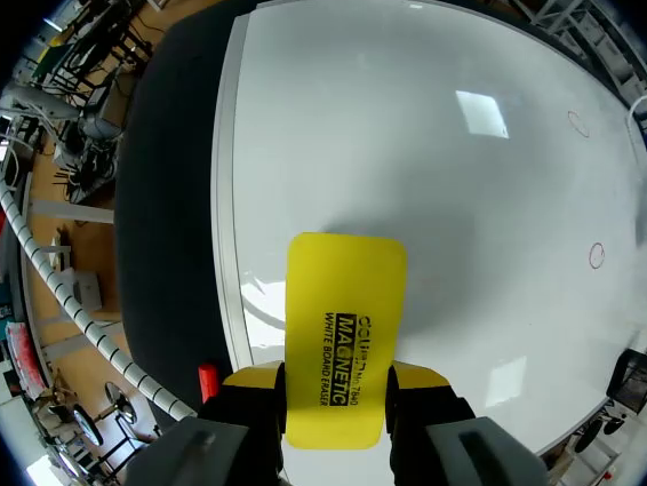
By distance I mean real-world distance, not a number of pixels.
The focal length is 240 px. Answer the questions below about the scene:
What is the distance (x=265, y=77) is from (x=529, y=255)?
252mm

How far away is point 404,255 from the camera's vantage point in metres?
0.089

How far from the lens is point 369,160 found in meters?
0.149

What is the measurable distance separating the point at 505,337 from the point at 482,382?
40 millimetres

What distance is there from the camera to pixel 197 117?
16.4 cm

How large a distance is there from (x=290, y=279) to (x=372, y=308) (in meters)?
0.032

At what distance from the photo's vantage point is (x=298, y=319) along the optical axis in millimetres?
86

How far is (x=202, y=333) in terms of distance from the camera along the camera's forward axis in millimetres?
157

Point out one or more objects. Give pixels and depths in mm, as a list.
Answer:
- eraser (345,335): 85 mm

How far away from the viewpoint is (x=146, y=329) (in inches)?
6.44

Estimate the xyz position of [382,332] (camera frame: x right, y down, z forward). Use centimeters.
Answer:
(2.2, 3.4, 8.6)

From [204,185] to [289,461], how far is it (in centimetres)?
23.6

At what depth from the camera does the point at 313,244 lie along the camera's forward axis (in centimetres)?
8.8

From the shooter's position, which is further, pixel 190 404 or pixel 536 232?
pixel 190 404

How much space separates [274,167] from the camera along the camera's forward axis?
15.3 centimetres

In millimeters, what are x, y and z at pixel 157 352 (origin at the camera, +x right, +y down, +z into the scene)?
(-152, 94, 162)

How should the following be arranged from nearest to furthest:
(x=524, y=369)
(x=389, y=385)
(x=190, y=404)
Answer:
(x=389, y=385) < (x=524, y=369) < (x=190, y=404)

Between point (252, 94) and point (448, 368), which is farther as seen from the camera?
point (252, 94)
